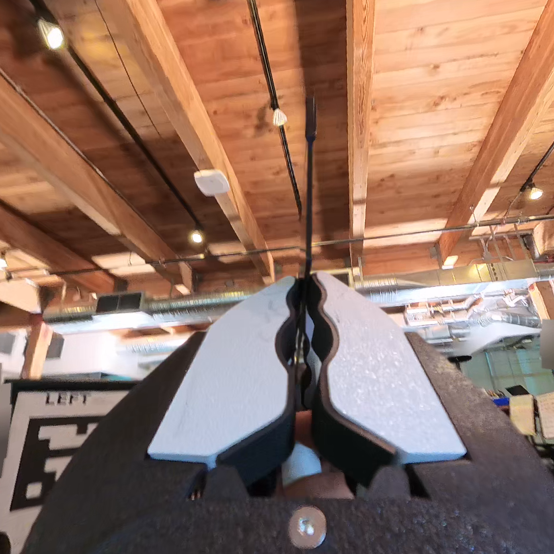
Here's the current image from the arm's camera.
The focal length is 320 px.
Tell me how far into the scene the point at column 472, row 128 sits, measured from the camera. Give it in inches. 111.5 in
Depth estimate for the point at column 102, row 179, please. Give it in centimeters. 340.9 cm
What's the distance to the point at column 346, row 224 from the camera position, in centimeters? 408.2 cm
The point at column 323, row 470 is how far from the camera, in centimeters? 18.6 cm
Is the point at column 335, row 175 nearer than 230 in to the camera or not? Yes
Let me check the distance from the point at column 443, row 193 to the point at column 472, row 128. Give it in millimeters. 853 mm
